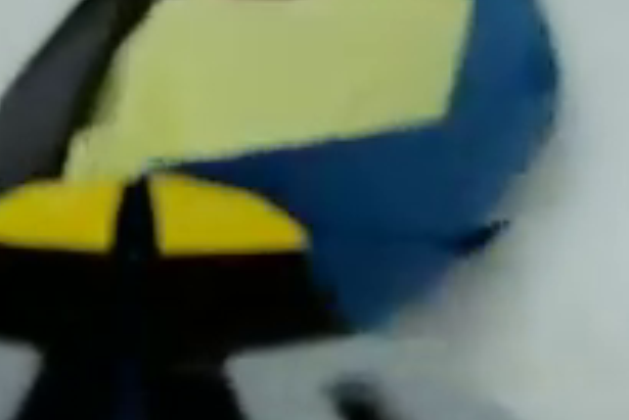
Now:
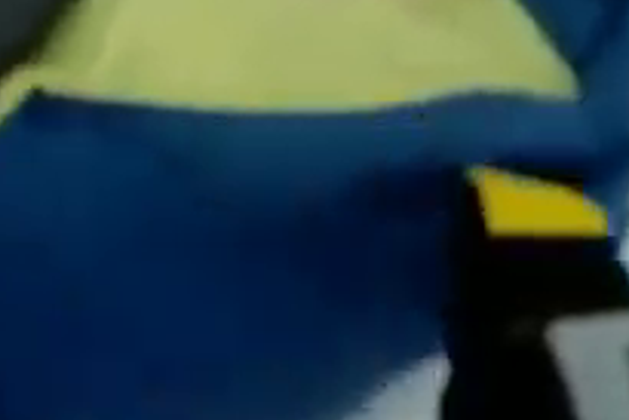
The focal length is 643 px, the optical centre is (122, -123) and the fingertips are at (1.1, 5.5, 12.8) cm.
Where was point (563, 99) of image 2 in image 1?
[475, 30]
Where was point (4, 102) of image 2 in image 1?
[77, 165]
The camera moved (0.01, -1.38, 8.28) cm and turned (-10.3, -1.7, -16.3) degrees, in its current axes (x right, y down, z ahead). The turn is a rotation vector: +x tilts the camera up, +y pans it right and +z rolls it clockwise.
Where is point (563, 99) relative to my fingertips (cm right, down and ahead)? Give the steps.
Same point in image 1: (475, 30)
Lens distortion: too large to triangulate
Estimated depth ≈ 14.2 cm
Right of the camera ≈ 12.4 cm
Down from the camera ≈ 6.3 cm
From the fingertips = (right, down, depth) - fingertips = (12.4, 6.3, 14.2) - (1.1, 5.5, 12.8) = (11.3, 0.8, 1.4) cm
Is that point where the fingertips would close? no
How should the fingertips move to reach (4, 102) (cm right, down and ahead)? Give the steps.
Same point in image 1: (77, 165)
Lens distortion: too large to triangulate
Estimated depth ≈ 22.2 cm
Right of the camera ≈ -4.3 cm
Down from the camera ≈ 8.2 cm
From the fingertips = (right, down, depth) - fingertips = (-4.3, 8.2, 22.2) - (1.1, 5.5, 12.8) = (-5.4, 2.7, 9.4) cm
Is that point where the fingertips would close? no
